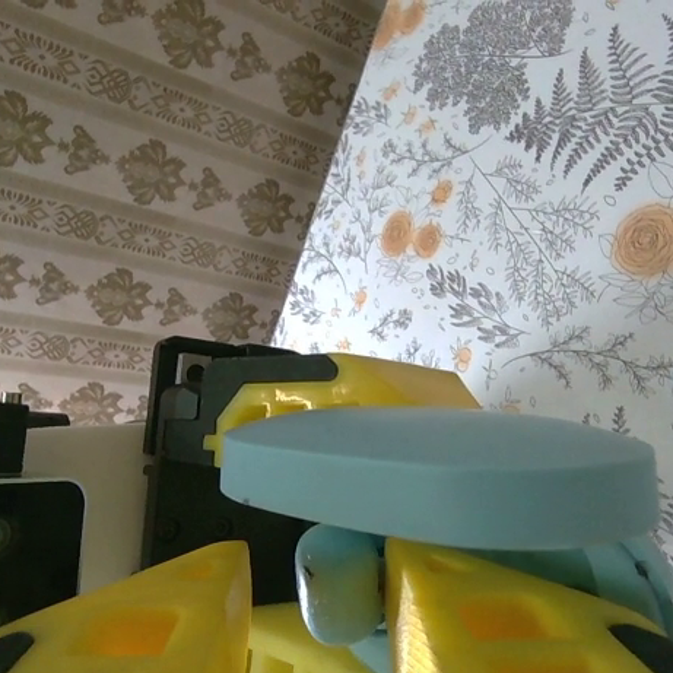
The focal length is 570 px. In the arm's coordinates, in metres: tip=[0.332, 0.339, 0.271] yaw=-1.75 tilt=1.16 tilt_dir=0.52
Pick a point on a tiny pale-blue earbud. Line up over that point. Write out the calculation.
Tiny pale-blue earbud: pixel (335, 558)
Spot straight below the gripper: (319, 567)
Gap right in the image ≈ 0.003 m
Gap up in the image ≈ 0.002 m
Image right, in the arm's axes = (cos(yaw), sin(yaw)) = (cos(-1.75), sin(-1.75)) = (-0.178, -0.984)
Image up, in the arm's axes = (-sin(yaw), cos(yaw)) = (0.984, -0.178)
Move = gap right * image right + gap up * image up = 0.003 * (-0.178, -0.984) + 0.002 * (0.984, -0.178) = (0.001, -0.003) m
Goal = tip + move = (0.332, 0.339) + (0.001, -0.003) = (0.333, 0.336) m
Distance to move = sqrt(0.001^2 + (-0.003)^2) = 0.003 m
Lined up already (within 0.02 m)? 0.003 < 0.02, so yes
